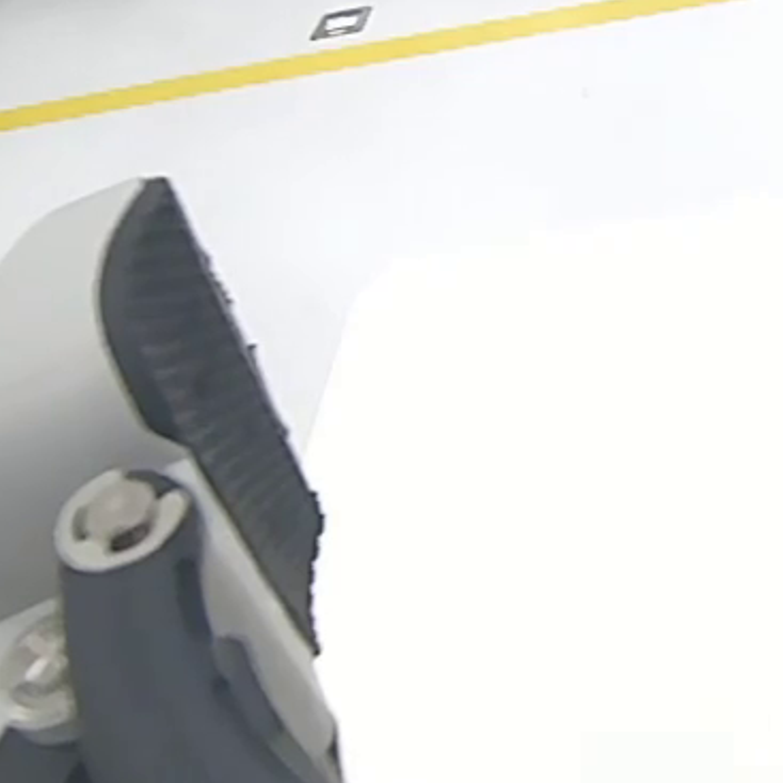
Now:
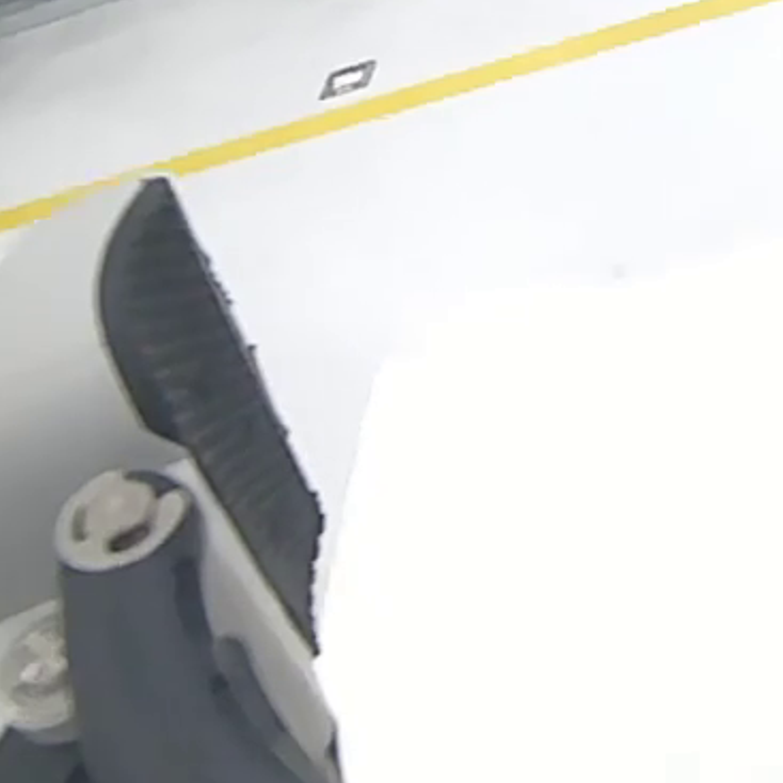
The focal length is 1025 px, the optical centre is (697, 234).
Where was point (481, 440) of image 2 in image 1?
[465, 365]
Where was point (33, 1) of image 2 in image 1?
out of view
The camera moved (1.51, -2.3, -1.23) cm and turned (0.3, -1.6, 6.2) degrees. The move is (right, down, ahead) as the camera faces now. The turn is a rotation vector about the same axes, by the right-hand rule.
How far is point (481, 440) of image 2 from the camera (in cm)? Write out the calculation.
Same point in image 1: (465, 365)
Lens distortion: small
Corrected for the turn = (465, 365) rotated by (-0.3, 1.6, -6.2) degrees = (510, 392)
Parallax in y = 392 - 440 = -48 px
Pixels from centre = 392 - 234 = 158 px
Depth = (focal length · move down - pixels from centre · move ahead) / parallax = (1025 · (-2.3) - 158 · (-1.23)) / (-48) = (-2357.5 - (-194.34)) / (-48) = -2163.16 / (-48) = 45.1 cm
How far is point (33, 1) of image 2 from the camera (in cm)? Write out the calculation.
Same point in image 1: out of view, so can't triangulate
Estimated depth ≈ 331.0 cm
